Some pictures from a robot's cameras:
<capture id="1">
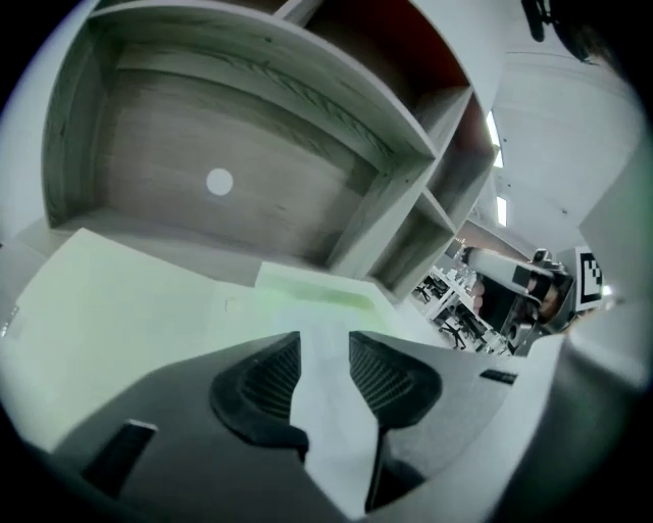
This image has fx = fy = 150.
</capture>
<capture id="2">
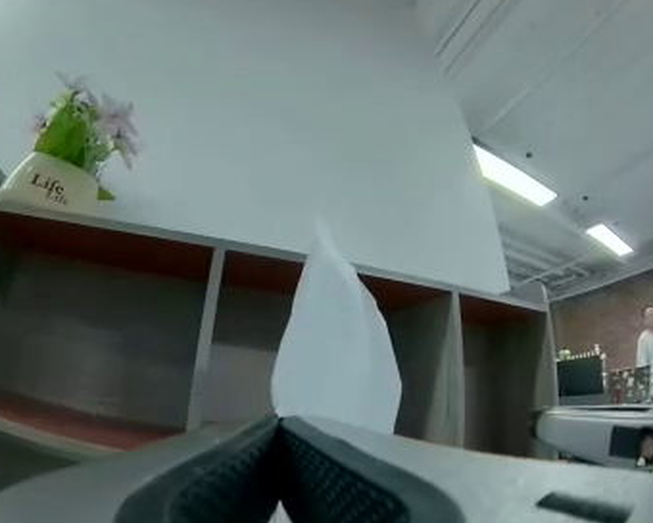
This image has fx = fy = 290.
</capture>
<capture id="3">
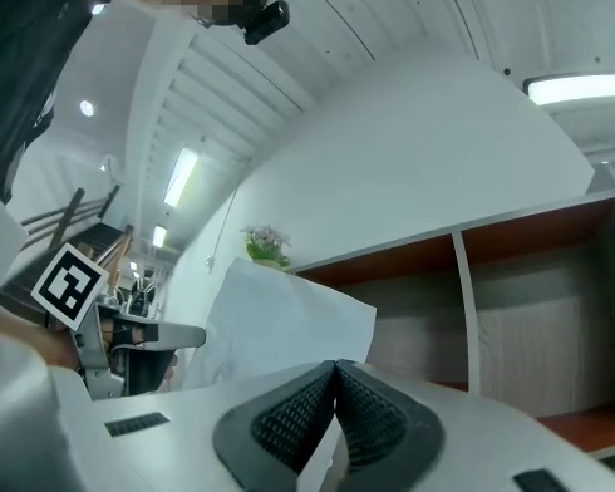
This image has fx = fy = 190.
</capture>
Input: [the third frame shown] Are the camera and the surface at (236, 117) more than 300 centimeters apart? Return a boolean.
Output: False
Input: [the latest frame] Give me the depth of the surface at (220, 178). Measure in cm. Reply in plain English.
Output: 234.6 centimeters, roughly.
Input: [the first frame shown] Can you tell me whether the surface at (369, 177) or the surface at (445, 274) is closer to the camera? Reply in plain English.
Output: Looks like the surface at (369, 177).
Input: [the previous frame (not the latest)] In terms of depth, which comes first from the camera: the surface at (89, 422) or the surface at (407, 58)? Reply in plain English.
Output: That would be the surface at (89, 422).
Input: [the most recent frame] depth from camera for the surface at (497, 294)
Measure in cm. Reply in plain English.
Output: 20.9 centimeters from the camera.
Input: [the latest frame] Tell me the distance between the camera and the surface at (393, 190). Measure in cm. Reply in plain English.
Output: The camera is 46.5 centimeters from the surface at (393, 190).
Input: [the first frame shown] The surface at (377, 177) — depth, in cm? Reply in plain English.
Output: The depth is 33.1 centimeters.
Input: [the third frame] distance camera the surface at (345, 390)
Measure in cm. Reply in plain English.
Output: Maybe 8.5 centimeters.
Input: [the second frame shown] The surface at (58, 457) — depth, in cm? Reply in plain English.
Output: Estimated at 21.8 centimeters.
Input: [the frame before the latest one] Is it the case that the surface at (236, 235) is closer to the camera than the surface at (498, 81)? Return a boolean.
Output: True
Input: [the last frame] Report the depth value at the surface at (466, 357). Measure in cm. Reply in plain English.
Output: That's 20.9 centimeters.
